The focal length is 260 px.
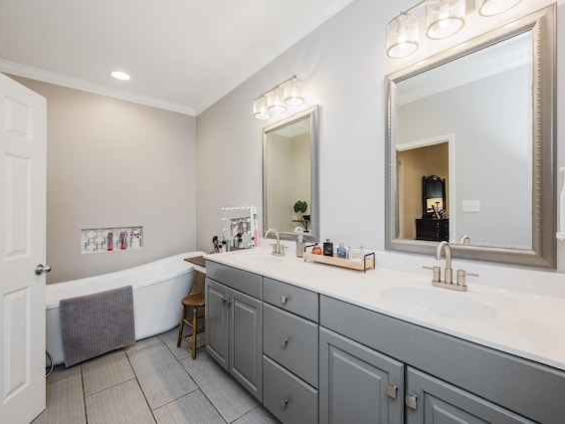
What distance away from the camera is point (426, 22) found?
126 cm

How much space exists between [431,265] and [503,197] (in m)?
0.46

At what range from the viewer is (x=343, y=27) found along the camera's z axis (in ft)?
5.73

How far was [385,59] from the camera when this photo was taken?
153 centimetres

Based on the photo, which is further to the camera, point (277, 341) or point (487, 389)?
point (277, 341)

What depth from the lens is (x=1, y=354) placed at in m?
1.50

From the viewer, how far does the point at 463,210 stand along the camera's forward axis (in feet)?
4.09

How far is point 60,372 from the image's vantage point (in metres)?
2.17

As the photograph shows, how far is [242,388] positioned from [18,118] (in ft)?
7.25

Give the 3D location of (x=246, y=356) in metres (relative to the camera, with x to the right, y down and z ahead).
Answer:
(-0.23, 0.93, 1.71)

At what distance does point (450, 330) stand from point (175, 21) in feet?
8.36

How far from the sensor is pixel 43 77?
280 cm

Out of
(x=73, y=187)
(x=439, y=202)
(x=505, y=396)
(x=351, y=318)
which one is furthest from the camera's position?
(x=73, y=187)

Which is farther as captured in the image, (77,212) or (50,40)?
(77,212)

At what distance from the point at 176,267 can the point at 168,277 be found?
697mm

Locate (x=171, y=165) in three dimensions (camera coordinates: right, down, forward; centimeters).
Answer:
(-148, -62, 362)

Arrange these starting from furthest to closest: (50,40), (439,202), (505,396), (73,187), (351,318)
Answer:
1. (73,187)
2. (50,40)
3. (439,202)
4. (351,318)
5. (505,396)

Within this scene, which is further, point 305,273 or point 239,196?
point 239,196

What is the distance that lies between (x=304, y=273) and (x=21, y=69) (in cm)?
338

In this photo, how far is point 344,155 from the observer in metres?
1.76

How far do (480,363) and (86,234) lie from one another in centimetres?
362

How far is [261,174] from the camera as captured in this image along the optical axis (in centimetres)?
255

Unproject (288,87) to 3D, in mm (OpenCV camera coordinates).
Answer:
(55, -953, 2006)
